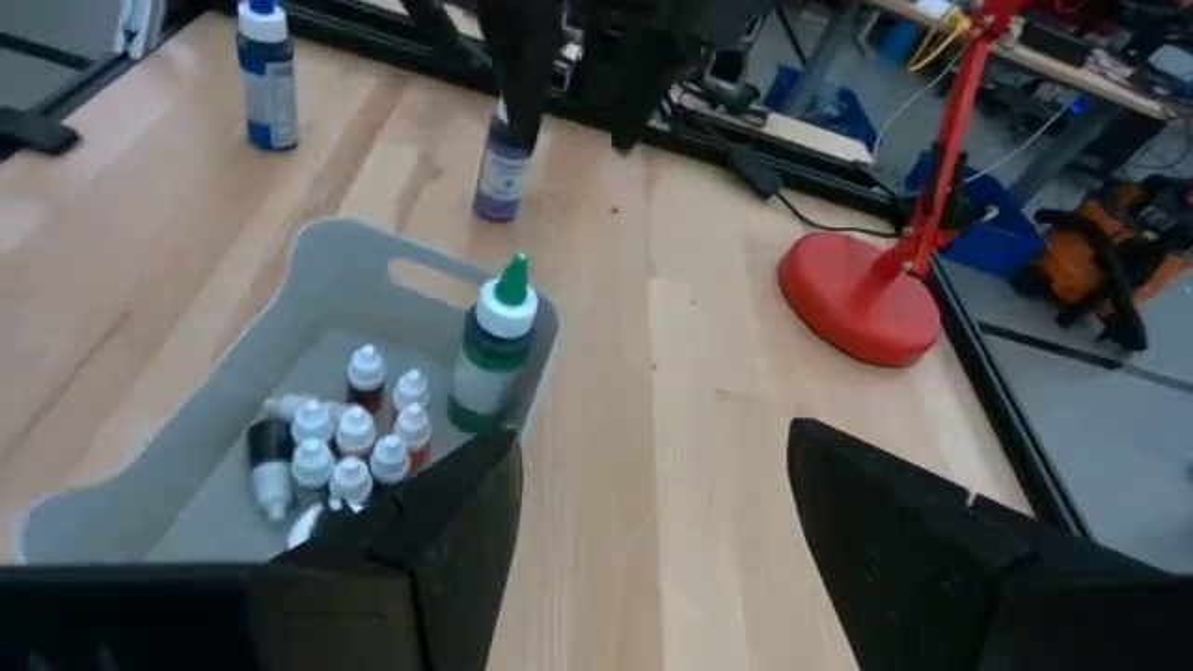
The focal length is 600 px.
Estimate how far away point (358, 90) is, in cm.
52.3
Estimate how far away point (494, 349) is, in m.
0.284
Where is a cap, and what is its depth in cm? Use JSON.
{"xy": [355, 429], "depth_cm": 27.2}
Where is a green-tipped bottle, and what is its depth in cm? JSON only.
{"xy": [498, 325], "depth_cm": 27.5}
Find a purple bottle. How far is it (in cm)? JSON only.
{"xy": [504, 176], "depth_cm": 43.2}
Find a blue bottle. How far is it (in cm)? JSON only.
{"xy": [263, 30], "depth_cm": 37.8}
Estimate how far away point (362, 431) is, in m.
0.274
